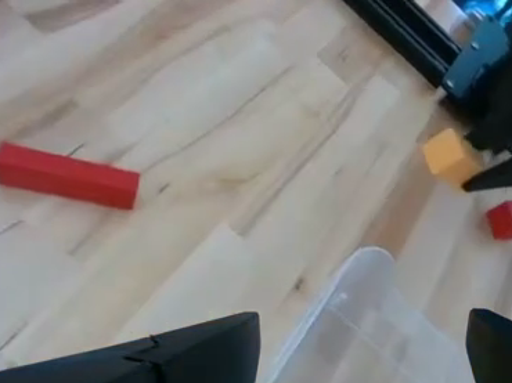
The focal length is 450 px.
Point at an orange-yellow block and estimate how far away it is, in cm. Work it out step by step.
Location: (453, 159)
Endpoints: (434, 175), (466, 143)
Apparent span = sqrt((466 - 434)^2 + (175 - 143)^2) = 45 px
Physical span ≈ 3.9 cm
Distance = focal length * physical span / apparent span = 450 * 3.9 / 45 = 39.0 cm
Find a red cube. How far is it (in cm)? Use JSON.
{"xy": [508, 216], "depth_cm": 45.1}
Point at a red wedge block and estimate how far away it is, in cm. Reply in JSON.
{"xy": [42, 172], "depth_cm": 25.8}
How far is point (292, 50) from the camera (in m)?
0.43
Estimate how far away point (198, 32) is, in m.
0.38
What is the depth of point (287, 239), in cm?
34.4
